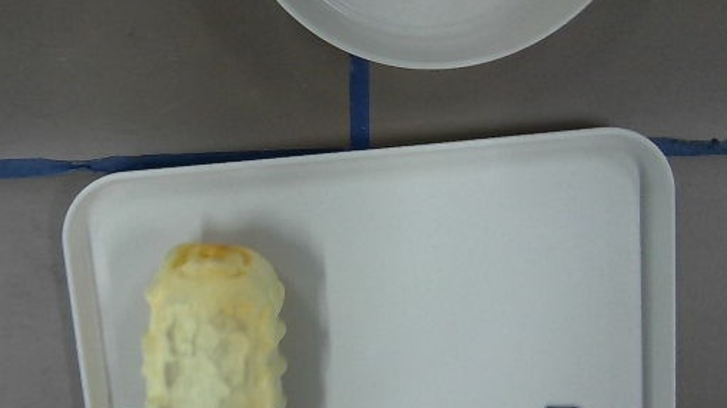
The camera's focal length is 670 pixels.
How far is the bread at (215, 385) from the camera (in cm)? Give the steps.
Physical size ≈ 5.6 cm
Opposite edges: (146, 385), (281, 385)
Size in pixels = 281 − 146 = 135 px
Depth = focal length × physical size / size in pixels = 670 × 5.6 / 135 = 27.8 cm
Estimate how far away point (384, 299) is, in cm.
30.1
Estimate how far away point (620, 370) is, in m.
0.30
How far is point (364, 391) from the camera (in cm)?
30.6
